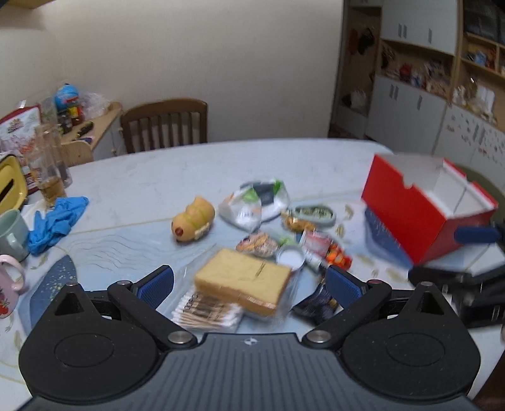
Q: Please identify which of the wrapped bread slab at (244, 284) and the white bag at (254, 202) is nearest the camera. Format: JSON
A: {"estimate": "wrapped bread slab"}
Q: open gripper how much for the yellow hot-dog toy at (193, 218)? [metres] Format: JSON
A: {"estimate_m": 0.048}
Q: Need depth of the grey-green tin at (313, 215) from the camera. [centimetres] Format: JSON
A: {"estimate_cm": 40.2}
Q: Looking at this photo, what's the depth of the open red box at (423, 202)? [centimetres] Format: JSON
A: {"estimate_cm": 30.2}
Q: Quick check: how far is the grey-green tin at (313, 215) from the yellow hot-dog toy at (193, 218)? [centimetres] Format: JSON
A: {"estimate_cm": 20.3}
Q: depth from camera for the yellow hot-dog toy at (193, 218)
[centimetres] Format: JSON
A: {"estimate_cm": 34.2}
